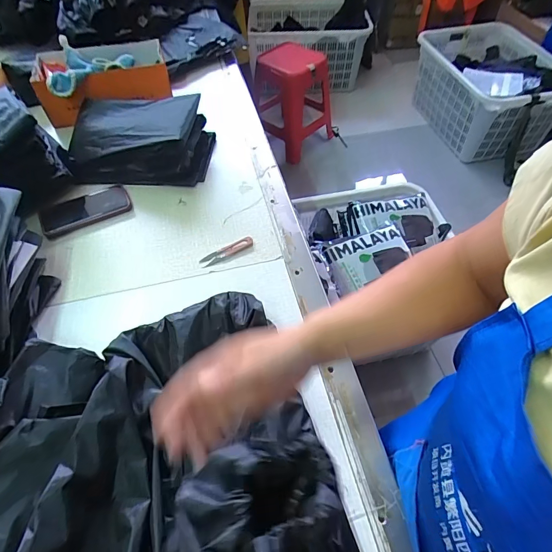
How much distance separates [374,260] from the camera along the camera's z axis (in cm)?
117.0

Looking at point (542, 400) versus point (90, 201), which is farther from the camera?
point (90, 201)

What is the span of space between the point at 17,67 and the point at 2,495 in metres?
0.917

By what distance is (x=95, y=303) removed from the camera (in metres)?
0.642

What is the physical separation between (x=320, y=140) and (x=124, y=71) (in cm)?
186.1

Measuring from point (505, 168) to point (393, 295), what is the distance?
258.4cm

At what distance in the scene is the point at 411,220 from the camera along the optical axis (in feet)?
4.459

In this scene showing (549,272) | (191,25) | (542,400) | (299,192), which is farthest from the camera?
(299,192)

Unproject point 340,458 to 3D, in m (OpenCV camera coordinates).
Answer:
(0.082, 0.234, 0.483)

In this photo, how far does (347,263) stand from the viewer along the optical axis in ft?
3.752

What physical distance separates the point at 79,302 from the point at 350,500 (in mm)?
512

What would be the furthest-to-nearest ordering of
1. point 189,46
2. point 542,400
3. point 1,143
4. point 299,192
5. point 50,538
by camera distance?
point 299,192 → point 189,46 → point 1,143 → point 50,538 → point 542,400

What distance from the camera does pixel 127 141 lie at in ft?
2.497

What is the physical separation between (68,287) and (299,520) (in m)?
0.597

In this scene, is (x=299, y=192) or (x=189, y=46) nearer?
(x=189, y=46)

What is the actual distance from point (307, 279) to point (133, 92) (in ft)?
2.268

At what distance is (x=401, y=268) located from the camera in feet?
1.346

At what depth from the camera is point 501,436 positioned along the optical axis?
20.5 cm

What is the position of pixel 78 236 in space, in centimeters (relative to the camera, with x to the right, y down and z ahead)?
(-37.7, -7.6, 71.6)

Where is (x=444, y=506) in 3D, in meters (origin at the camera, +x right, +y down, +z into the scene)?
(0.148, 0.203, 0.332)

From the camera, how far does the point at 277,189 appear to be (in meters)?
0.801

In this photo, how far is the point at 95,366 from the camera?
544 mm
